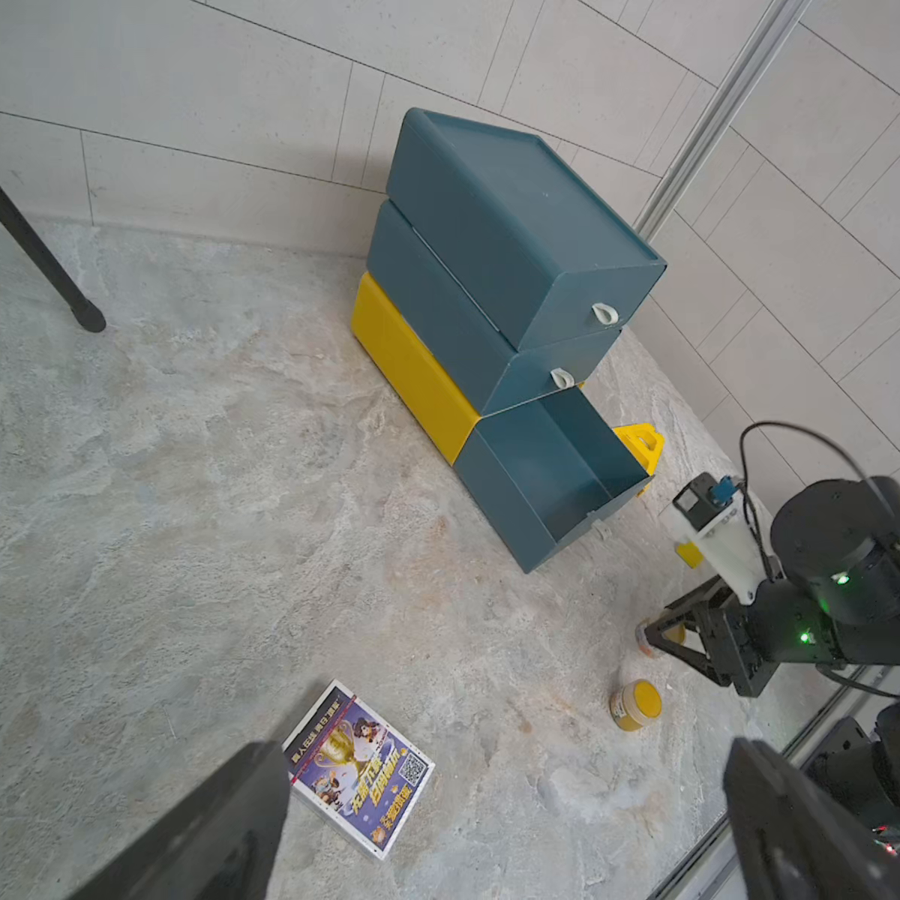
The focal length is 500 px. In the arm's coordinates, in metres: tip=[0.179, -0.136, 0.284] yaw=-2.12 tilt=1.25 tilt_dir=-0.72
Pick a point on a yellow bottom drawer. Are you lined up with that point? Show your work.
Yellow bottom drawer: pixel (417, 376)
Spot straight below the gripper: (297, 881)
Gap right in the image ≈ 0.006 m
Gap up in the image ≈ 0.362 m
Image right, in the arm's axes = (cos(yaw), sin(yaw)) = (cos(-2.12), sin(-2.12)) = (-0.522, -0.853)
Image up, in the arm's axes = (-sin(yaw), cos(yaw)) = (0.853, -0.522)
Move = gap right * image right + gap up * image up = 0.006 * (-0.522, -0.853) + 0.362 * (0.853, -0.522) = (0.306, -0.194) m
New position = tip + move = (0.179, -0.136) + (0.306, -0.194) = (0.485, -0.330) m
Length of the move = sqrt(0.306^2 + (-0.194)^2) = 0.362 m
Lined up (within 0.02 m)? 0.362 >= 0.02, so no
